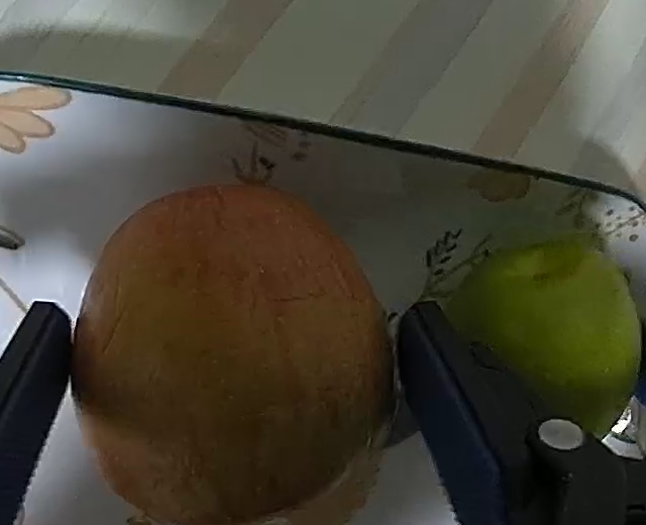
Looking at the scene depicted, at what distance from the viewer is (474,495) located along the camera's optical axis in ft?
0.281

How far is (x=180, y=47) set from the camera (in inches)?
5.49

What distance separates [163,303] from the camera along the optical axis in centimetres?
9.8

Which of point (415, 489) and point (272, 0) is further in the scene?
point (415, 489)

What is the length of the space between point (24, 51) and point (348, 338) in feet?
0.325

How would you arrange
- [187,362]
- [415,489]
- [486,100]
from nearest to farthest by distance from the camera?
[187,362] → [486,100] → [415,489]

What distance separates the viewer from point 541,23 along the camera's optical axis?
0.170 meters

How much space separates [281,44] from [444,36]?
4.7cm

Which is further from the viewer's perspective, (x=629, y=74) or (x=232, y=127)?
(x=629, y=74)

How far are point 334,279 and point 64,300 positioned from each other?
7.1 cm

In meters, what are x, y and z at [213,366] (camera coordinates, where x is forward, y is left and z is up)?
(0.098, 0.017, -0.017)

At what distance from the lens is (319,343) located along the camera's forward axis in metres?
0.104

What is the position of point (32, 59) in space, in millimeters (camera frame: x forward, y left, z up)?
(129, 68, 47)

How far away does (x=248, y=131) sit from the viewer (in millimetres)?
124

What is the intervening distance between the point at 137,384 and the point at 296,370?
0.026 metres

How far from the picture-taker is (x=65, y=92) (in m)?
0.110

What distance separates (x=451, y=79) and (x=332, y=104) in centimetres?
3.6

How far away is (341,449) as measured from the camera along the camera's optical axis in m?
0.108

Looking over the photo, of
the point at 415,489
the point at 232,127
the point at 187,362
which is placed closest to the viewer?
the point at 187,362

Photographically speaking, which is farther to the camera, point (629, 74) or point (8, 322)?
point (629, 74)

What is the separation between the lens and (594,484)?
75 millimetres

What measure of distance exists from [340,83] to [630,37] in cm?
10.9

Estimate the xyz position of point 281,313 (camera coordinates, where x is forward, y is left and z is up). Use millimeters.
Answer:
(103, 7, -9)
